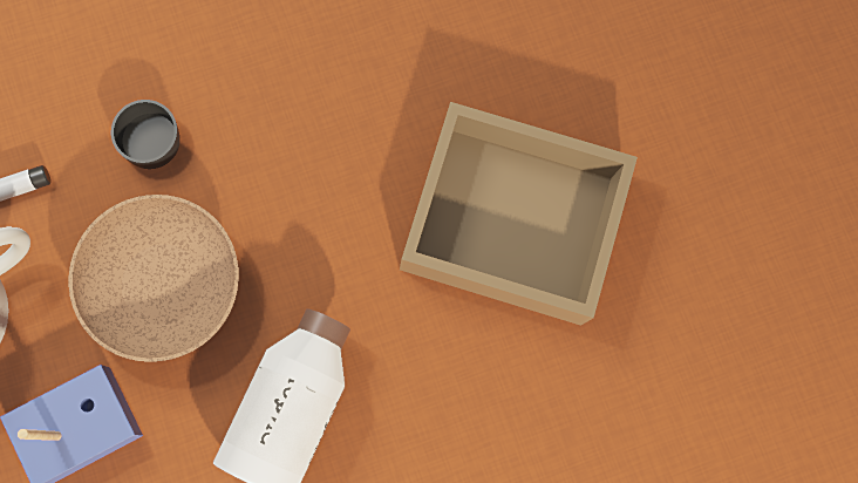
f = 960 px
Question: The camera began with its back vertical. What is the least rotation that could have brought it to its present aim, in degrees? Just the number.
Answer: 77

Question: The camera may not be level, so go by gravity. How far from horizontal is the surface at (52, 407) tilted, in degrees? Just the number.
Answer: 0

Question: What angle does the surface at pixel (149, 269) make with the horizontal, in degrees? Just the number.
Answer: 0

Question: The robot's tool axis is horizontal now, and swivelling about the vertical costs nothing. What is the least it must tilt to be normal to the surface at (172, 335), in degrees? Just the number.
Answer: 55

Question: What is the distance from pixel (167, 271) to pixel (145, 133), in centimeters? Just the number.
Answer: 9.5

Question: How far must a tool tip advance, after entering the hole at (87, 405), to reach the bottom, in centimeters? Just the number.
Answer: 1.4

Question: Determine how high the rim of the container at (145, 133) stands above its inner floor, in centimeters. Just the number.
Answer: 1.8

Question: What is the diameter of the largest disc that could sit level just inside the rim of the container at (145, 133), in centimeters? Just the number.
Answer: 3.9

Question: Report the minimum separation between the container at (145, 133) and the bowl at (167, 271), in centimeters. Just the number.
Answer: 2.6

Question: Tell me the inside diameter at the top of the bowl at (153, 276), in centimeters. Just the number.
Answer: 9.9

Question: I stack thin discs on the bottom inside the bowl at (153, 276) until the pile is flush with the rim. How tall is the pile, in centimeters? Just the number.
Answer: 2.5

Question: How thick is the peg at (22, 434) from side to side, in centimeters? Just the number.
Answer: 0.5

